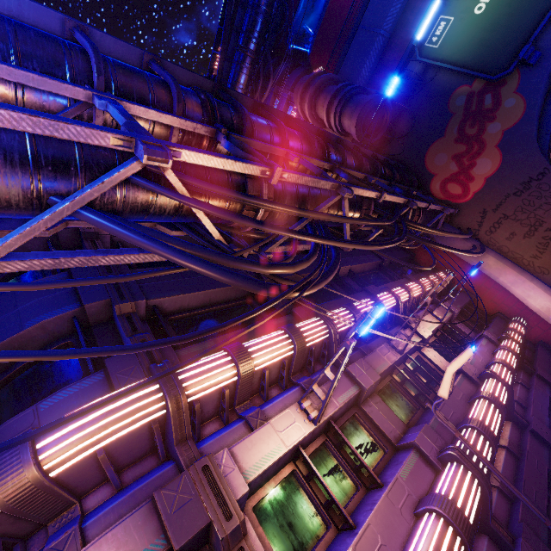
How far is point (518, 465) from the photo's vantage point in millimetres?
7926

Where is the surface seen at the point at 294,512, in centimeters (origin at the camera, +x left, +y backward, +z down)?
(-37, -529, 455)

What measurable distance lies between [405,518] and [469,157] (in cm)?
1815

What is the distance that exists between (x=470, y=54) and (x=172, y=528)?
2266cm

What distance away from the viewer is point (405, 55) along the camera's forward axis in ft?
64.7

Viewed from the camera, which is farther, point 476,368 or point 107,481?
point 476,368

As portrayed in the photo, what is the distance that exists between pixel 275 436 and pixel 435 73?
2110 cm

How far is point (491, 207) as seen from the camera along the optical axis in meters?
15.7

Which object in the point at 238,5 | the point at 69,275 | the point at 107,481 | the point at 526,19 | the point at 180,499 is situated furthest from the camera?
the point at 238,5

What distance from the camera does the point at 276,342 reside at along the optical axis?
22.8 ft

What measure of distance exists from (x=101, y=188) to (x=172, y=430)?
13.1 feet

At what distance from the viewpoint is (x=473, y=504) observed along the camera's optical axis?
18.2 ft

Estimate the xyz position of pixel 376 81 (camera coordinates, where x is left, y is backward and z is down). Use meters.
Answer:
(-7.81, -21.27, -14.99)

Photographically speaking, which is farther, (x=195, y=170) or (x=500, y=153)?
(x=500, y=153)

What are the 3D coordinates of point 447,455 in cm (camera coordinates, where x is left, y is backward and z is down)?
(-396, -636, 414)

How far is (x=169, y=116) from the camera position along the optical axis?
5762 millimetres

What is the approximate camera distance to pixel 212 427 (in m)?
5.68

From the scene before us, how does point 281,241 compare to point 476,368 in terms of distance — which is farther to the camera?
point 476,368

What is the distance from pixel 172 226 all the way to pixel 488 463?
8.51 meters

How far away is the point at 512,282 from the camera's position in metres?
13.7

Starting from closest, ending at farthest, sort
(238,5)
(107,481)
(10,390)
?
(107,481) → (10,390) → (238,5)

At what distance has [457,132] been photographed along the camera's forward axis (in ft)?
53.7

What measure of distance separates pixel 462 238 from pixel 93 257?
17397 mm
